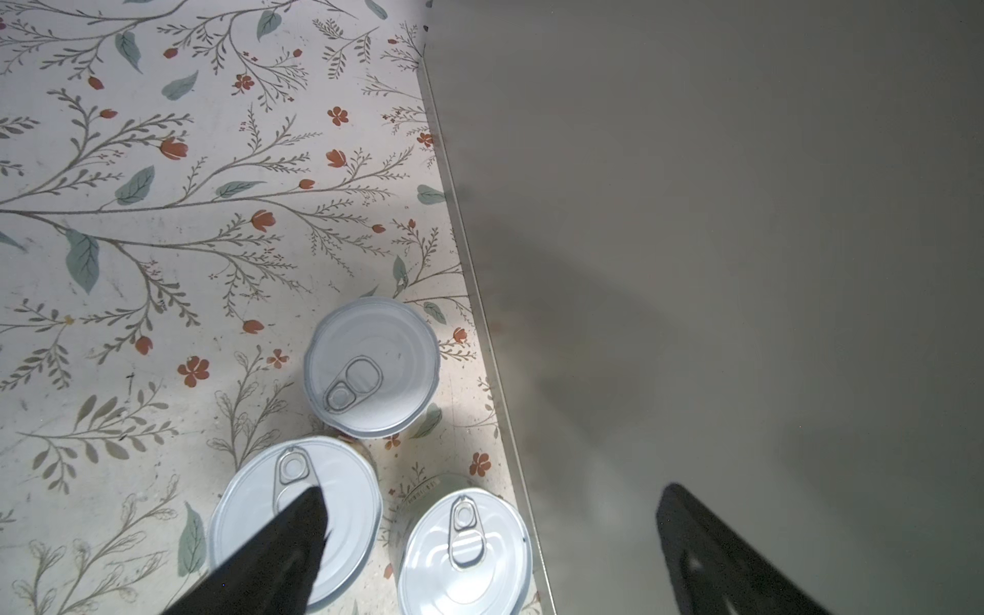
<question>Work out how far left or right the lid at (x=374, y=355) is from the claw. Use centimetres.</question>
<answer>7 to the left</answer>
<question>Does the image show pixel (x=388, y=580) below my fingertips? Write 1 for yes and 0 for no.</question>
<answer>1</answer>
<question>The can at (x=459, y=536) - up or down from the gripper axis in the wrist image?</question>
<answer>down</answer>
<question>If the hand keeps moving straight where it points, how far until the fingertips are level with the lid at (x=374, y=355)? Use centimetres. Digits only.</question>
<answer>11</answer>
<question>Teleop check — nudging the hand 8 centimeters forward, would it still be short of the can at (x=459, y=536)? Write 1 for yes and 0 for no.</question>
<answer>0</answer>
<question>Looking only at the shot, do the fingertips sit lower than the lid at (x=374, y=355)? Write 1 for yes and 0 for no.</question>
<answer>1</answer>
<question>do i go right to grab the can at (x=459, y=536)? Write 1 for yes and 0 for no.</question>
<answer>0</answer>
